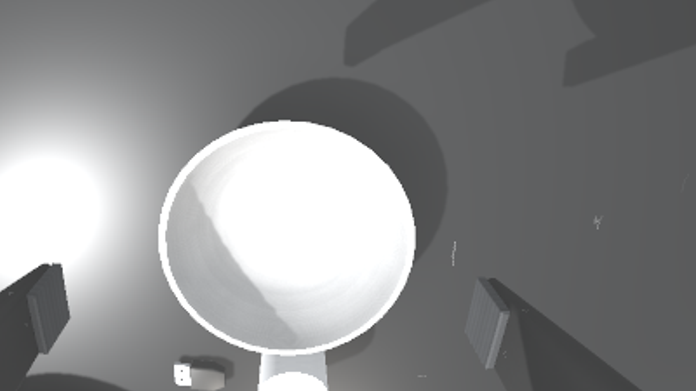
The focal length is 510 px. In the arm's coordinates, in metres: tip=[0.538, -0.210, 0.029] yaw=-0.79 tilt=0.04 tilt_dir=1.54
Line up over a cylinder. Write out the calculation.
Cylinder: pixel (293, 386)
Spot straight below the gripper: (280, 170)
Offset right in the picture ≈ 0.010 m
Offset up in the picture ≈ -0.095 m
Picture right, in the arm's axes = (cos(yaw), sin(yaw)) = (cos(-0.79), sin(-0.79)) = (0.704, -0.710)
Picture up, in the arm's axes = (-sin(yaw), cos(yaw)) = (0.710, 0.704)
Move = offset right × picture right + offset up × picture up = 0.010 × (0.704, -0.710) + (-0.095) × (0.710, 0.704) = (-0.060, -0.074) m
Target = tip + move = (0.538, -0.210) + (-0.060, -0.074) = (0.478, -0.284) m
Distance to move = √((-0.060)² + (-0.074)²) = 0.095 m
Already lined up (within 0.02 m)? 0.095 ≥ 0.02, so no
